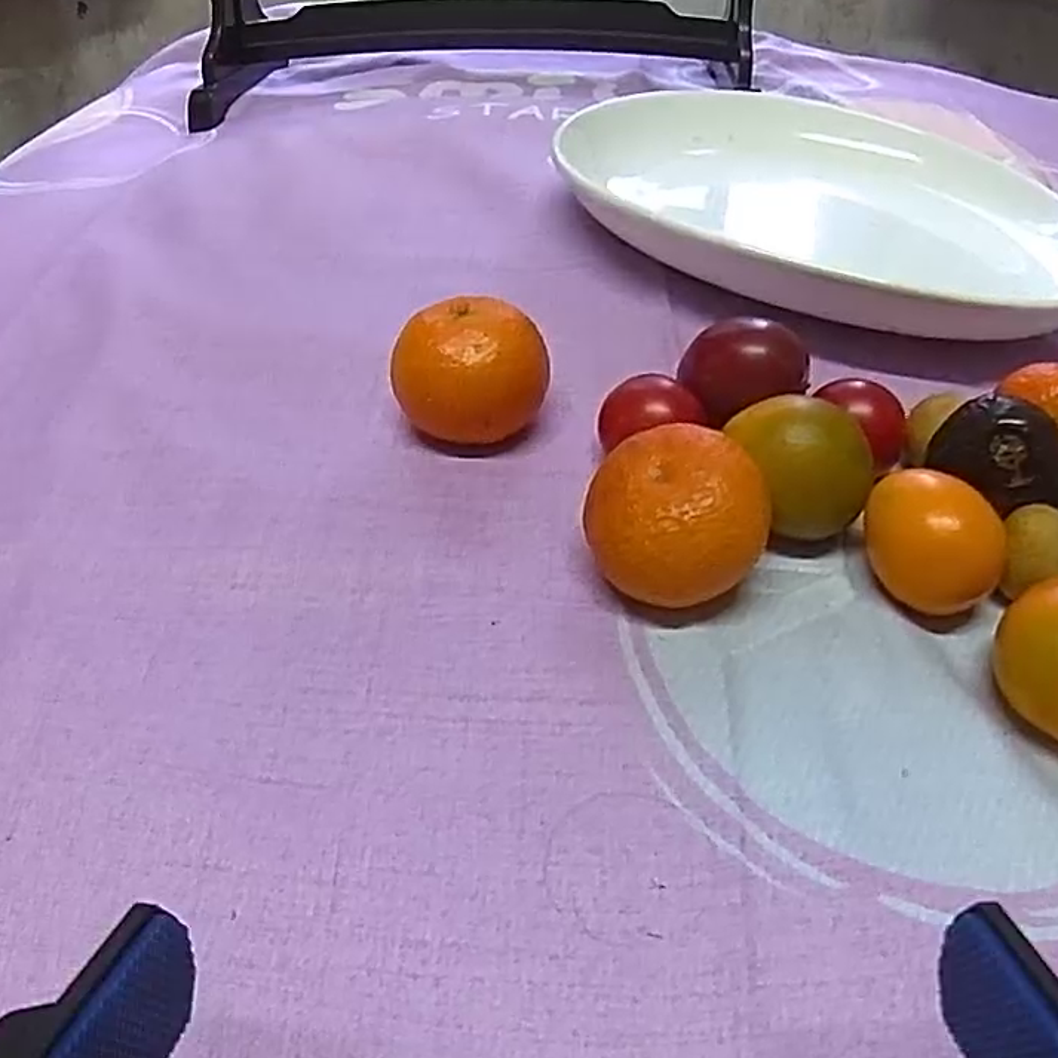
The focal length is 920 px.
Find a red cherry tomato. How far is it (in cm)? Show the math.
Location: (638, 404)
Endpoints: (598, 420), (693, 394)
Apparent size = √((693 - 598)² + (420 - 394)²) = 98 px
Real size ≈ 2.7 cm
Depth = focal length · real size / apparent size = 920 · 2.7 / 98 = 25.3 cm
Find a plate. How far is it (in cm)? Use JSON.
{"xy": [787, 202], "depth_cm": 38.4}
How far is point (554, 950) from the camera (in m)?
0.166
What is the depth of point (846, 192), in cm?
40.1
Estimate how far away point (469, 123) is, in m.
0.440
